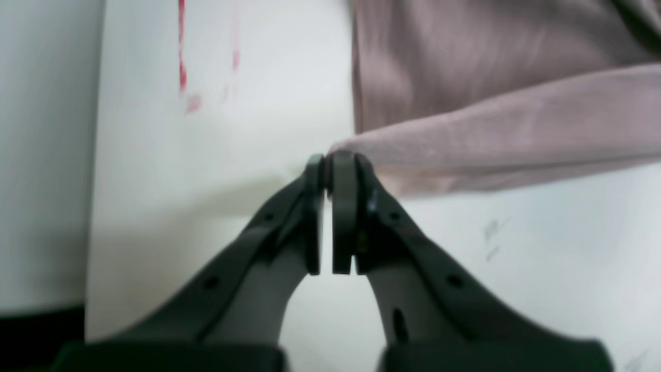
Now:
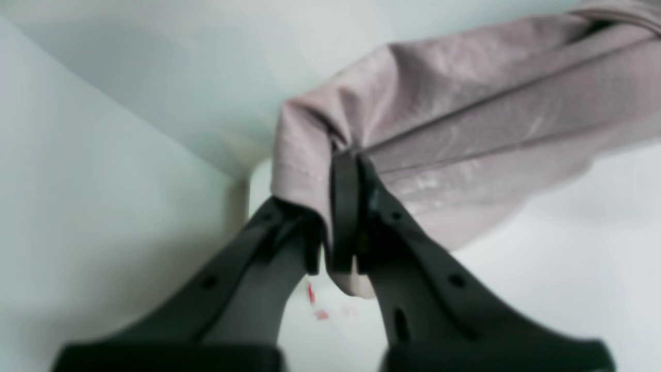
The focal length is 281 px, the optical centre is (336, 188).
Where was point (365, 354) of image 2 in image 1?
[241, 148]
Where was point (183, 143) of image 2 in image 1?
out of view
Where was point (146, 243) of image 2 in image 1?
out of view
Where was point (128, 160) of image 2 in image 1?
out of view
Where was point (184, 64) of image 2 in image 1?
out of view
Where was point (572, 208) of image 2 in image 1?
out of view
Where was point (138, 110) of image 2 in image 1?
out of view
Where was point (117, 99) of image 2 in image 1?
out of view
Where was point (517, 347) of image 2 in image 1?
on the gripper
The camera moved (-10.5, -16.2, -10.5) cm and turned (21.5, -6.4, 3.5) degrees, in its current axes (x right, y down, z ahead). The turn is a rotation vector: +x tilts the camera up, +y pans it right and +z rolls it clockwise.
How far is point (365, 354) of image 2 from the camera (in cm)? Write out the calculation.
In image 1: (241, 148)
Lens distortion: small
Without the rotation = (241, 148) rotated by (-21.5, 6.4, -3.5) degrees = (275, 260)
Parallax in y = 260 - 354 = -94 px
Pixels from centre = 260 - 188 = 72 px
Depth = (focal length * move down - pixels from centre * move ahead) / parallax = (281 * (-16.2) - 72 * (-10.5)) / (-94) = (-4552.2 - (-756)) / (-94) = -3796.2 / (-94) = 40.4 cm
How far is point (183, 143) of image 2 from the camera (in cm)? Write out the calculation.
In image 1: out of view, so can't triangulate
Depth by eye ≈ 63.7 cm
